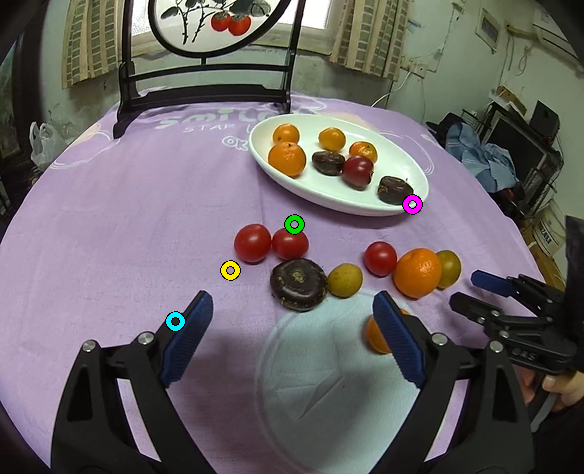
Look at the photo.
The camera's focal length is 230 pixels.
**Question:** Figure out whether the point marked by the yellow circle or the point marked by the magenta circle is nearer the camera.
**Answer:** The point marked by the yellow circle

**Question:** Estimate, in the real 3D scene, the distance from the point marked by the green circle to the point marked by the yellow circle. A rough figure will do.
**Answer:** About 0.08 metres

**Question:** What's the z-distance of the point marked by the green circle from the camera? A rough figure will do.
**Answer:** About 0.22 metres

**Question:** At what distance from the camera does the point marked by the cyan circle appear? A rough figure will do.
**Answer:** About 0.08 metres

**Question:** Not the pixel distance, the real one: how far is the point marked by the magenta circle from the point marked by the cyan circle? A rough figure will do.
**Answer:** About 0.24 metres

